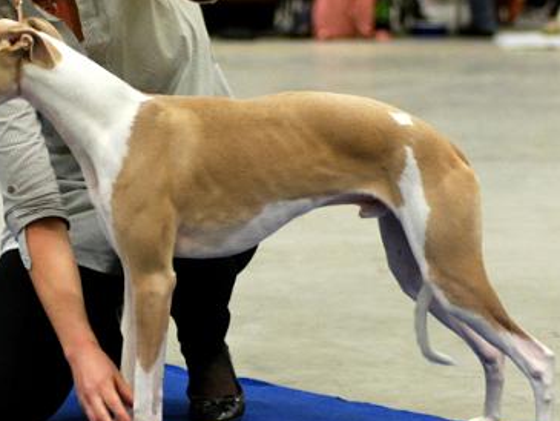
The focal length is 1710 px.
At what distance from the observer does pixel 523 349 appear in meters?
3.11

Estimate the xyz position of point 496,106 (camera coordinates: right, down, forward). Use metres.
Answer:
(1.04, -0.50, 8.21)

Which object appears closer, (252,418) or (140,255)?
(140,255)

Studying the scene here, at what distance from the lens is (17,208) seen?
3177 mm

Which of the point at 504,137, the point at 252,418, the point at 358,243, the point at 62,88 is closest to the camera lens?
the point at 62,88

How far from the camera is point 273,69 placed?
9.44m

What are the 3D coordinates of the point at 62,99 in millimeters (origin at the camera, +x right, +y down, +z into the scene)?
(-372, -190, 2902)

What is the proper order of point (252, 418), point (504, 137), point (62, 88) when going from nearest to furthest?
1. point (62, 88)
2. point (252, 418)
3. point (504, 137)

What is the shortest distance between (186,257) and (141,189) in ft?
0.79

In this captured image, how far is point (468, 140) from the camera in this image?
717 centimetres

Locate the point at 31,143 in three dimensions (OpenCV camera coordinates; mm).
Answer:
(-469, -126, 3202)

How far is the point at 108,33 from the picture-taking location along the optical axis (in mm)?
3249

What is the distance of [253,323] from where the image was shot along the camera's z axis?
14.1ft

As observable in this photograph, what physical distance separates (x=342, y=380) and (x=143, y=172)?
1.07 meters

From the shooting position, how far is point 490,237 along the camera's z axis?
5308mm

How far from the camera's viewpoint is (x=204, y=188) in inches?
117

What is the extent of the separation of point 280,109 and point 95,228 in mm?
546

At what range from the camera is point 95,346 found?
3033 millimetres

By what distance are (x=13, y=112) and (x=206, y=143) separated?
0.44 meters

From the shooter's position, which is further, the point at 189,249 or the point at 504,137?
the point at 504,137

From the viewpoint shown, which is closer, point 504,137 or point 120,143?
point 120,143

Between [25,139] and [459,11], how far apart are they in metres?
9.18

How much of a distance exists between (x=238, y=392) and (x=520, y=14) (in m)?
10.8
